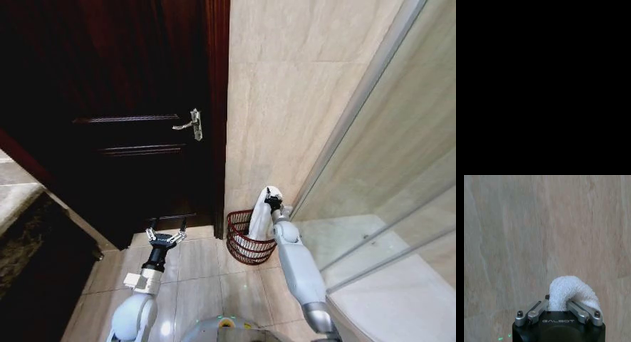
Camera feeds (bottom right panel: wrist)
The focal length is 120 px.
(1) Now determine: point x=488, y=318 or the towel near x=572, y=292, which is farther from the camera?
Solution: Point x=488, y=318, I'd say.
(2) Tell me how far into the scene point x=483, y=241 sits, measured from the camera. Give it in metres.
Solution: Its depth is about 0.197 metres.
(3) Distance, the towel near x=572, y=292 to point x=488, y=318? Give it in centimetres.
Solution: About 16.3 centimetres apart.
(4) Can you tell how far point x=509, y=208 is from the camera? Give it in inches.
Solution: 7.7 inches from the camera.
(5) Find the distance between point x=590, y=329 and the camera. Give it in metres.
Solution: Roughly 0.118 metres from the viewpoint.
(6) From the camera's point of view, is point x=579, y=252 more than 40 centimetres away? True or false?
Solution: False.
